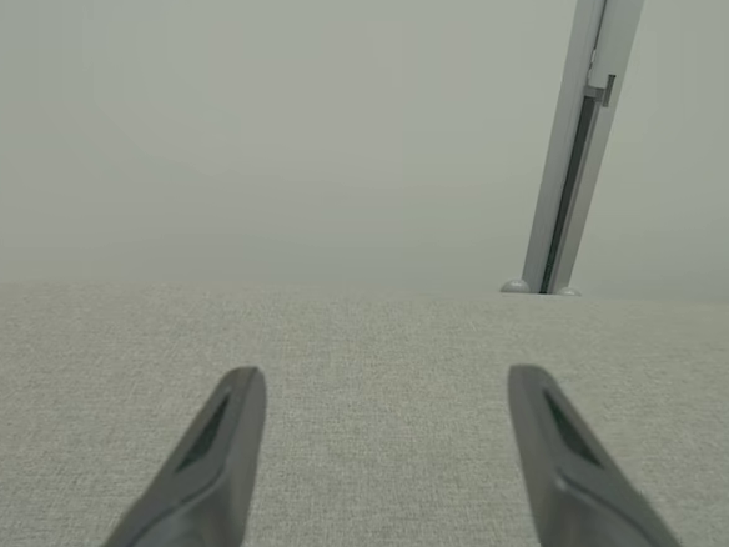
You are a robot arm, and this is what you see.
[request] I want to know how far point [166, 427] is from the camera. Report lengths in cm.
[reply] 30.5
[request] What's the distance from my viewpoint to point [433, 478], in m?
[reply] 0.274
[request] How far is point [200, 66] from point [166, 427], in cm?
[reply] 52.2
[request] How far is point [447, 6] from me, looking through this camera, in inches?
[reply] 27.1
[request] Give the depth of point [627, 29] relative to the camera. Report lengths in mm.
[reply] 681
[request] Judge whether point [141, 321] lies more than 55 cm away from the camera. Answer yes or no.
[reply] no
